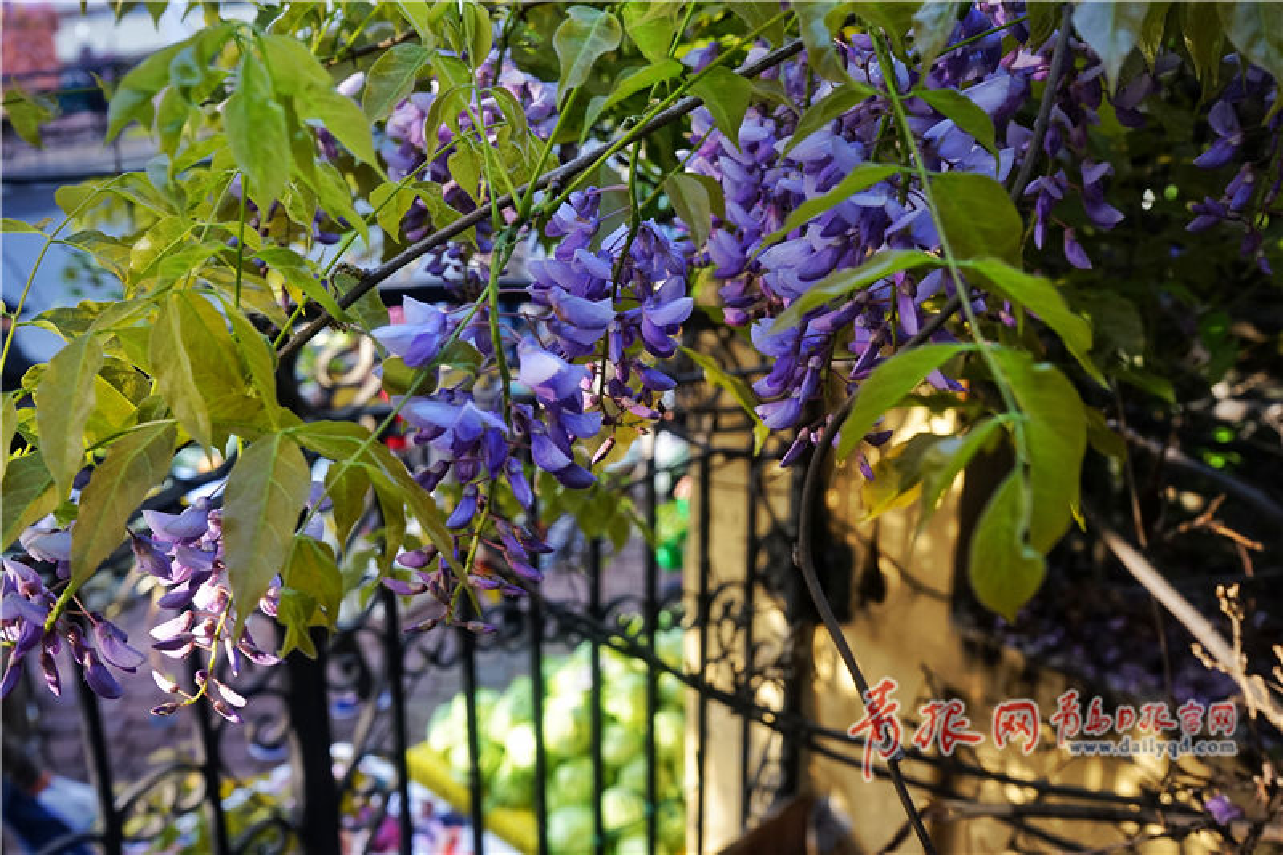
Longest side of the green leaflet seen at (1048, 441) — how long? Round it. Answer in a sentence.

Taking its longest dimension, the green leaflet seen at (1048, 441) measures about 0.07 meters.

